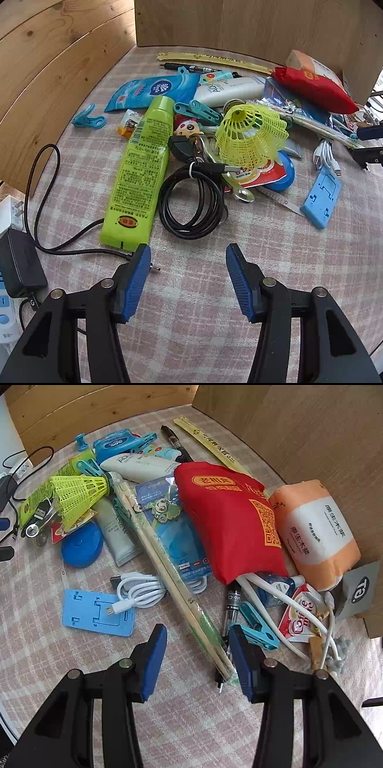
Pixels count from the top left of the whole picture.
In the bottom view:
Based on this photo, what's the distance between the red pouch seen at (235, 523) and the teal clothes peg seen at (259, 625)? In mm, please. Reply in plain English. Answer: Straight-line distance, the red pouch seen at (235, 523) to the teal clothes peg seen at (259, 625): 89 millimetres.
Between the red pouch seen at (235, 523) and the teal clothes peg seen at (259, 625), what's closest to the camera? Reply in plain English. Answer: Between the red pouch seen at (235, 523) and the teal clothes peg seen at (259, 625), the one that comes first in depth is the red pouch.
Checking: how far is the orange tissue pack seen at (314, 532) from the wrapped chopsticks seen at (167, 568)? In mm, please. Reply in plain English. Answer: The straight-line distance between the orange tissue pack seen at (314, 532) and the wrapped chopsticks seen at (167, 568) is 124 millimetres.
